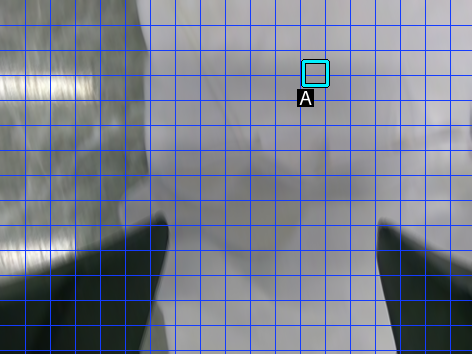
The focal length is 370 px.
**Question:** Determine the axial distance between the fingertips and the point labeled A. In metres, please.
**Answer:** About 0.114 m.

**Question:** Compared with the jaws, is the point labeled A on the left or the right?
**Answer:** Right.

